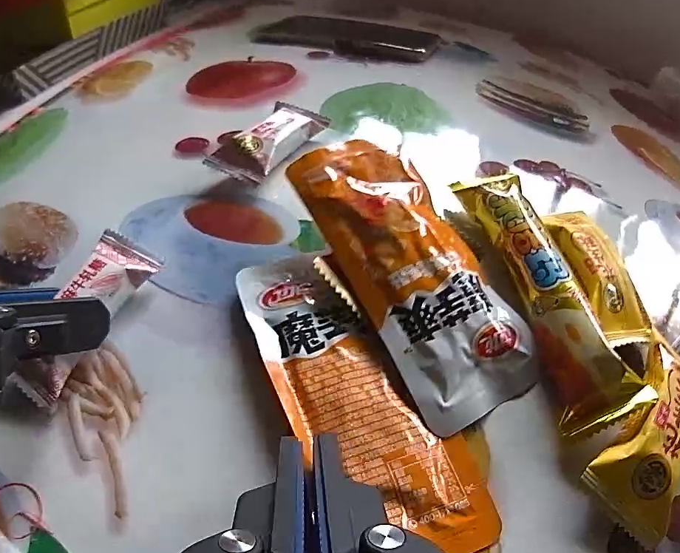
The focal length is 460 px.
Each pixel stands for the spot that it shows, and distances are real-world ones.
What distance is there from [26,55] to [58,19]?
54mm

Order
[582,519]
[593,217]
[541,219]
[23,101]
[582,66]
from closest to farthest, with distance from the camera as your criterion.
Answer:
1. [582,519]
2. [541,219]
3. [593,217]
4. [23,101]
5. [582,66]

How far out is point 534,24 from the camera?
0.472m

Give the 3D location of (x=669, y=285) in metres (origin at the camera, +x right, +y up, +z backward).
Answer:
(0.169, 0.001, -0.189)

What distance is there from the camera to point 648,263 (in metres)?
0.198

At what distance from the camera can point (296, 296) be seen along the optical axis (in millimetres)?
163

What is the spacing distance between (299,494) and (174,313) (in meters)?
0.100

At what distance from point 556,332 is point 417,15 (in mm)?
475

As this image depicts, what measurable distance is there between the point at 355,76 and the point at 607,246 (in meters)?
0.228

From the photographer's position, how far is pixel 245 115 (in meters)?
0.277

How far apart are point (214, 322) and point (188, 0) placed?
58.5 cm

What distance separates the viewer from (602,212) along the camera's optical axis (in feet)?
0.732

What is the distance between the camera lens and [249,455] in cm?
13.0

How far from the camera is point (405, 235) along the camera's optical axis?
0.162 m

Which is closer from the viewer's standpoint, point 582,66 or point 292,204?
point 292,204

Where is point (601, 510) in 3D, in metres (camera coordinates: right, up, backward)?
(0.088, -0.072, -0.117)

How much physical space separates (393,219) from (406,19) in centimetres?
41.2

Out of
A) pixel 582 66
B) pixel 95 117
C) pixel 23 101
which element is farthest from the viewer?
pixel 582 66

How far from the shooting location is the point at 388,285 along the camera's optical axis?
155 millimetres

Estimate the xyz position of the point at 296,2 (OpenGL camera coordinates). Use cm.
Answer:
(-4.7, 35.6, -51.2)

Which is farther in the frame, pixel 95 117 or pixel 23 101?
pixel 23 101

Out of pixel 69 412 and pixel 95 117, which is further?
pixel 95 117

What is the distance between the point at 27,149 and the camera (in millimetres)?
263
